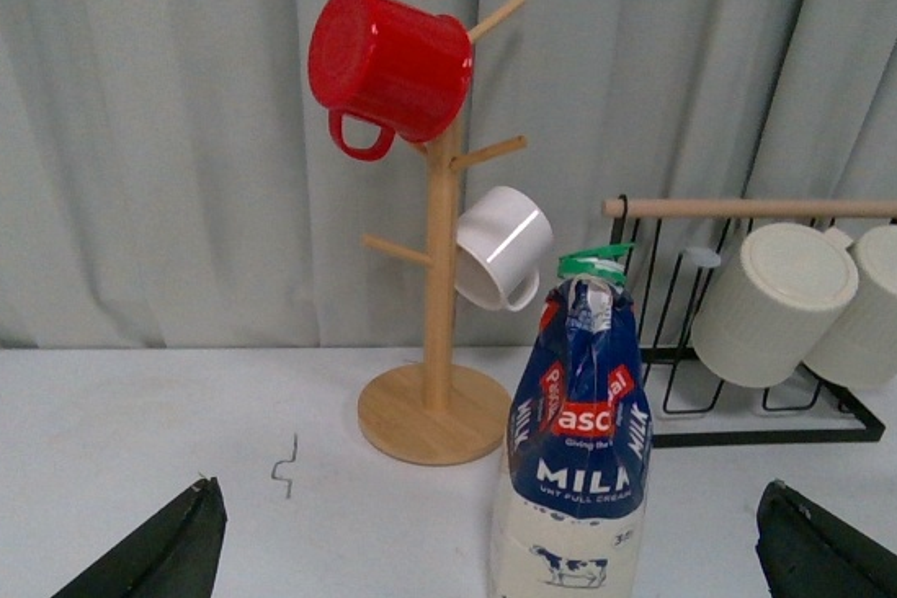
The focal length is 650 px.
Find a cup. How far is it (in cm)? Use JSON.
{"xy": [389, 64], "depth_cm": 34.3}
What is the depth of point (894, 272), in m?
0.427
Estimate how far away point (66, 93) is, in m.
0.476
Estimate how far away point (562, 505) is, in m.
0.292
